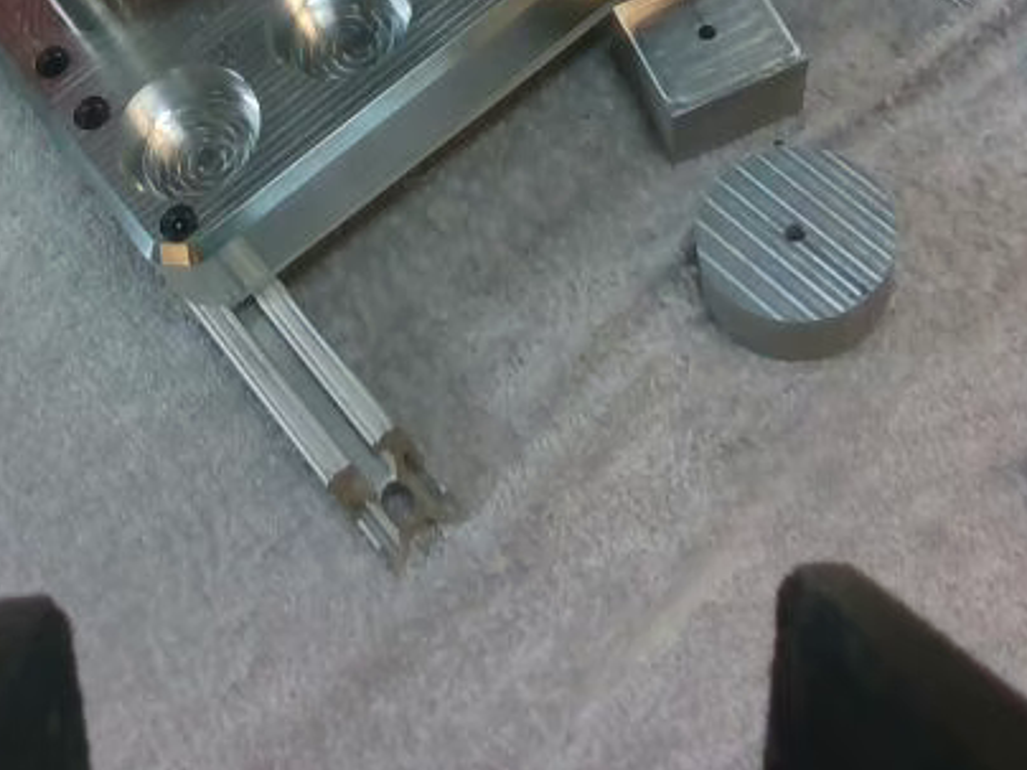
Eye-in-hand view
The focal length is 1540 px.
### The grey disc — depth? (Unit: inches) A rough figure will do.
around 16 inches

### I'd like to know the width of the grey disc. (Unit: inches) A rough figure will do.
around 2 inches

### What distance is there between the grey square block at column 707, row 49 and the grey disc at column 796, row 227? (Unit: inches) A rough figure will do.
around 2 inches

